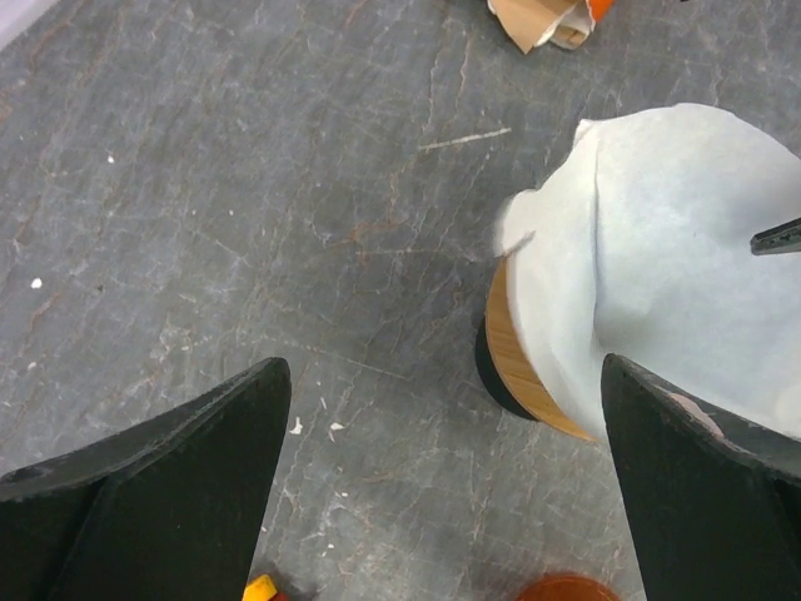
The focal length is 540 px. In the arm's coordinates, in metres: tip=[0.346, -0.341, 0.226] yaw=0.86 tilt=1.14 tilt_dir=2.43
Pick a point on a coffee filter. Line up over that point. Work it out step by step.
Coffee filter: at (687, 251)
Where the gripper would land: (443, 412)
Offset right in the image ≈ 0.077 m
Offset up in the image ≈ 0.039 m
Image right, in the arm's axes = (cos(yaw), sin(yaw)) = (cos(0.86), sin(0.86)) = (0.652, 0.758)
Image up, in the arm's axes = (-sin(yaw), cos(yaw)) = (-0.758, 0.652)
Move = offset right × image right + offset up × image up = 0.077 × (0.652, 0.758) + 0.039 × (-0.758, 0.652) = (0.021, 0.084) m
Target = tip + move = (0.346, -0.341) + (0.021, 0.084) = (0.367, -0.257) m
Length of the move = √(0.021² + 0.084²) = 0.087 m
Lined up to begin with (within 0.02 m)? 0.087 ≥ 0.02, so no
